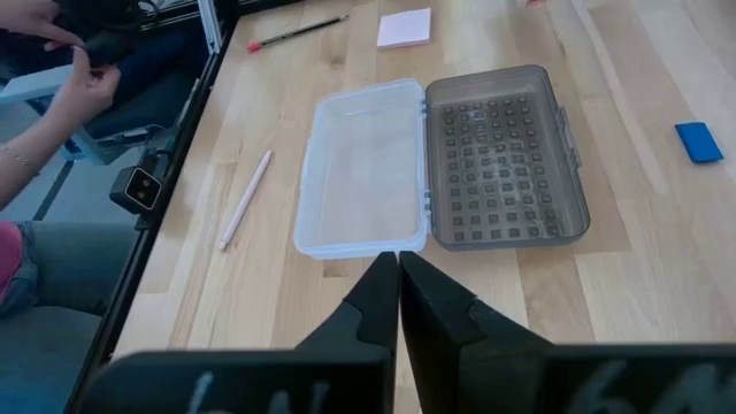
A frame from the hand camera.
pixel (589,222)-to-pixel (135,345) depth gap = 67 millimeters
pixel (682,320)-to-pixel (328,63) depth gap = 291 millimeters
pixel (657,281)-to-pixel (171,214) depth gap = 185 millimeters
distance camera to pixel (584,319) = 296 millimeters
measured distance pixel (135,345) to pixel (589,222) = 462 millimeters
